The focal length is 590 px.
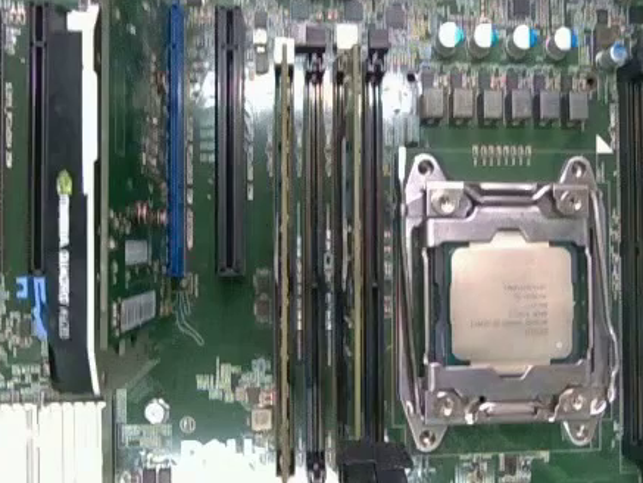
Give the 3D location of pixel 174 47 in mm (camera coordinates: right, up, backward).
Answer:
(-49, 64, -194)

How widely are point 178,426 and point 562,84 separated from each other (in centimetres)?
18.0

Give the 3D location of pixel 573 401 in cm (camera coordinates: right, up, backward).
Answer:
(8.8, -5.6, -20.0)

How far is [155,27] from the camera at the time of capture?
17.1 centimetres

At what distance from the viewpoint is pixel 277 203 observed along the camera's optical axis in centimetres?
20.1

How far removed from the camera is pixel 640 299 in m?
0.206

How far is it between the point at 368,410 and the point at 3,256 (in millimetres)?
133

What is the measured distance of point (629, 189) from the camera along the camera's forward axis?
205 millimetres

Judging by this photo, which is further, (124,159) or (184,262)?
(184,262)

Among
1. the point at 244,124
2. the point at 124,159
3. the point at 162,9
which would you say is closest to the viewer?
the point at 124,159

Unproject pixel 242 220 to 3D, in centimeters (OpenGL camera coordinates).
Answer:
(-2.7, 0.7, -19.9)

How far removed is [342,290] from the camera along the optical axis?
0.200 m

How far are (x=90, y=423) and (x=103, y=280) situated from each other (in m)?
0.081

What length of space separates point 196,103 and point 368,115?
2.33 inches

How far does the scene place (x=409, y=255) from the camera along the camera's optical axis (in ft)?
0.658

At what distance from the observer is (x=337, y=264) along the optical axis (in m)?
0.200

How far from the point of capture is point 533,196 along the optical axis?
0.201 m

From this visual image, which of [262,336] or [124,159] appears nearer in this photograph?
[124,159]

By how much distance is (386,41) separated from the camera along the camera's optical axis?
0.609 ft

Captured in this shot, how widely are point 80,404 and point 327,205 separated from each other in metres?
0.105

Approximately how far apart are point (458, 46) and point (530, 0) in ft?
0.106

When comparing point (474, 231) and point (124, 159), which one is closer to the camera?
point (124, 159)

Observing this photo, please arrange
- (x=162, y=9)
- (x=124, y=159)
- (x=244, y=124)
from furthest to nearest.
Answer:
(x=244, y=124) > (x=162, y=9) > (x=124, y=159)
